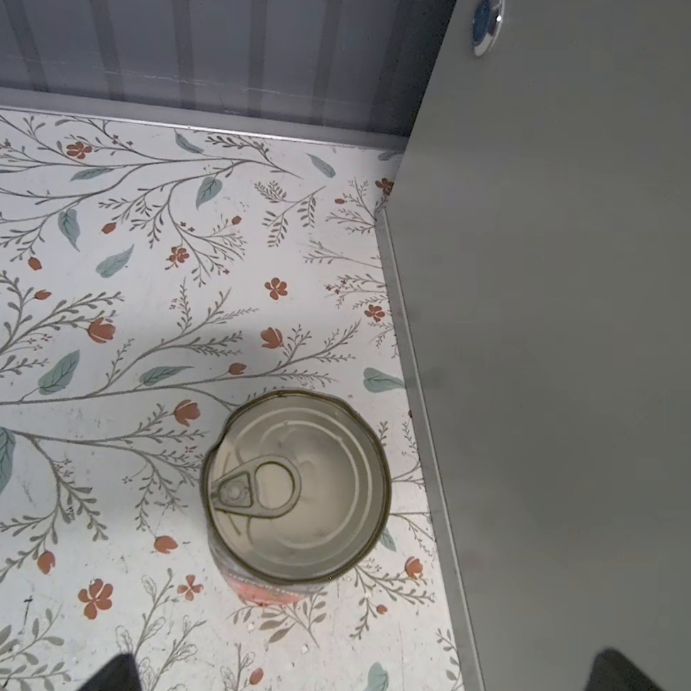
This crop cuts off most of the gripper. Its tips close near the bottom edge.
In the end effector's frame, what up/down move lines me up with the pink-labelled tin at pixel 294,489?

Go 2.2 cm down.

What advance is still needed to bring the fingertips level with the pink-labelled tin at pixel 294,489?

Something like 9.1 cm.

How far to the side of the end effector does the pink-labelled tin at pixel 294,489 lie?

2.5 cm left, roughly.

